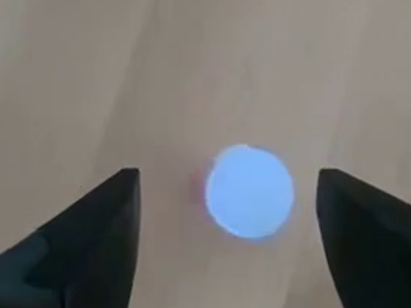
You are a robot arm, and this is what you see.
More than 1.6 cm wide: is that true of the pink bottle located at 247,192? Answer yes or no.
yes
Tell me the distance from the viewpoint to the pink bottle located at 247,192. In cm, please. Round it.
15
